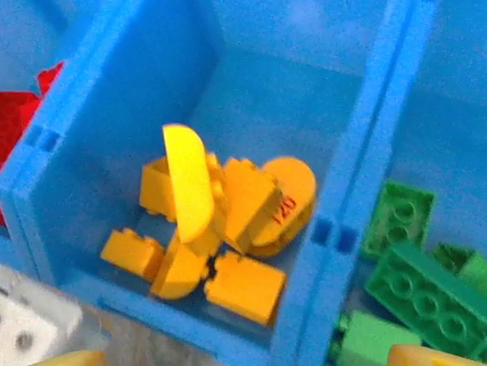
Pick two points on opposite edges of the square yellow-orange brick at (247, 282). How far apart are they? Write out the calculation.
Real span ≈ 3.1 cm
Opposite edges: (235, 311), (256, 261)
Span in the image = √((256 - 235)² + (311 - 261)²) = 54 px
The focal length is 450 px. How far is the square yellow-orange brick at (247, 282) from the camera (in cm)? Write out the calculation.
Distance = focal length · real span / span in the image = 450 · 3.1 / 54 = 25.8 cm
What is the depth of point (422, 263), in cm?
23.5
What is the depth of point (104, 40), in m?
0.241
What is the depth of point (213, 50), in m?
0.343
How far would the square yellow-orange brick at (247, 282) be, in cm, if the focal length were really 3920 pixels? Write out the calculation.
Distance = focal length · real span / span in the image = 3920 · 3.1 / 54 = 225.0 cm
